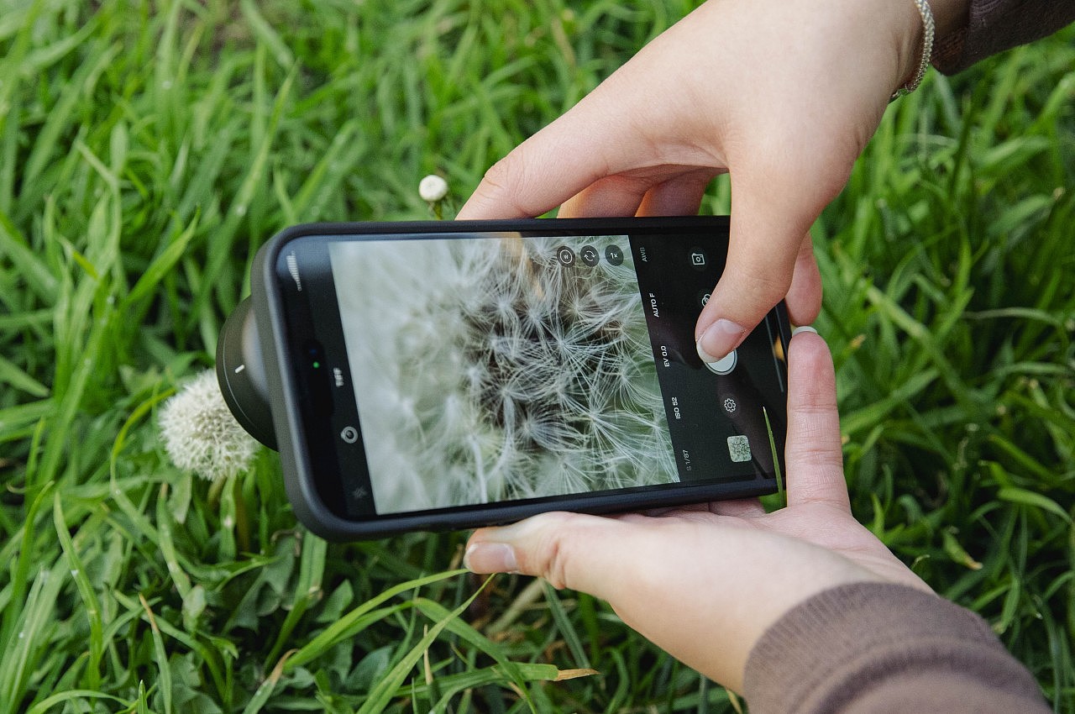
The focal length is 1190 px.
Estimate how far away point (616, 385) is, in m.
0.379
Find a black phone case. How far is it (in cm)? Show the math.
Location: (445, 517)
Edges: (269, 380), (780, 444)
Apparent size = √((780 - 269)² + (444 - 380)²) = 515 px
True size ≈ 14.9 cm
Depth = focal length · true size / apparent size = 1190 · 14.9 / 515 = 34.4 cm
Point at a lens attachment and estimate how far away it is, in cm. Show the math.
Location: (244, 375)
Edges: (235, 307), (259, 441)
Apparent size = √((259 - 235)² + (441 - 307)²) = 136 px
True size ≈ 4.1 cm
Depth = focal length · true size / apparent size = 1190 · 4.1 / 136 = 35.9 cm
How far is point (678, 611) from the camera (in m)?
0.317
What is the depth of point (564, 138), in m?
0.390
